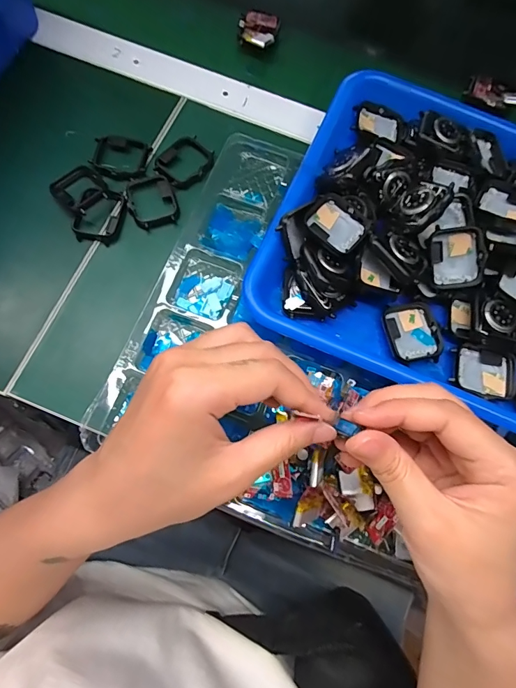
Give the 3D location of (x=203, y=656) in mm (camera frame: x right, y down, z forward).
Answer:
(-38, 221, 287)

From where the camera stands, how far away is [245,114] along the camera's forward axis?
0.38 m

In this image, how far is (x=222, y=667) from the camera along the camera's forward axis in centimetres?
28.9

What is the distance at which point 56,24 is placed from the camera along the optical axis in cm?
38.9

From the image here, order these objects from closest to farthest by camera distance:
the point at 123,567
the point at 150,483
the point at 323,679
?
the point at 150,483 < the point at 323,679 < the point at 123,567

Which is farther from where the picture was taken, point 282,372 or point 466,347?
point 466,347

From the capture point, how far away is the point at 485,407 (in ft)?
0.92

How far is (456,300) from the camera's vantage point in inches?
11.91

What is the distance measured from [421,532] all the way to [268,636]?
0.738 feet

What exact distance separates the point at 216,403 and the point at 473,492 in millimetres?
125

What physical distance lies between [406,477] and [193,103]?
358mm

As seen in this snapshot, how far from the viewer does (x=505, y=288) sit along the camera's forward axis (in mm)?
290

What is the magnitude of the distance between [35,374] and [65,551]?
14.2 centimetres

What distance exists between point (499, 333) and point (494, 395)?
4.3cm

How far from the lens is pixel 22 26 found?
1.183 feet

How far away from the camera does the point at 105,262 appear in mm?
319

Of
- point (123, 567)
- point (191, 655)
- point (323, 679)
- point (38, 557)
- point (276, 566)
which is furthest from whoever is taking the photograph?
point (276, 566)

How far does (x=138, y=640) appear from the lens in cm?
26.8

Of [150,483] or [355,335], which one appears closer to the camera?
[150,483]

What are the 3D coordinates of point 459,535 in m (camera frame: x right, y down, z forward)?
(0.089, 0.084, 0.179)

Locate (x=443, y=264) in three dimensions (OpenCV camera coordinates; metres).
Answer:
(0.135, -0.058, 0.297)

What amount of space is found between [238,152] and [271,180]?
0.123ft

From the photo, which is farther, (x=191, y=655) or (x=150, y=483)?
(x=191, y=655)
